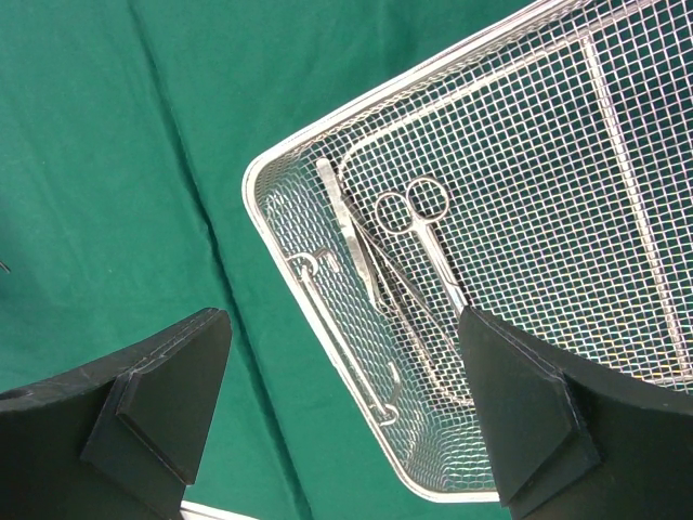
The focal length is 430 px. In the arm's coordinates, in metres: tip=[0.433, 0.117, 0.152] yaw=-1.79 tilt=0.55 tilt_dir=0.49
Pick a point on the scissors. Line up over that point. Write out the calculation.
Scissors: at (419, 224)
Going straight down, the gripper lands at: (421, 198)
Gap right in the image ≈ 0.002 m
Gap up in the image ≈ -0.017 m
Image right, in the arm's axes = (cos(yaw), sin(yaw)) = (cos(-1.79), sin(-1.79)) = (-0.217, -0.976)
Image up, in the arm's axes = (-sin(yaw), cos(yaw)) = (0.976, -0.217)
Move = gap right * image right + gap up * image up = 0.002 * (-0.217, -0.976) + (-0.017) * (0.976, -0.217) = (-0.017, 0.002) m
Target = tip + move = (0.433, 0.117) + (-0.017, 0.002) = (0.416, 0.119) m
Distance to move = sqrt((-0.017)^2 + 0.002^2) = 0.017 m
Already lined up (within 0.02 m)? 0.017 < 0.02, so yes
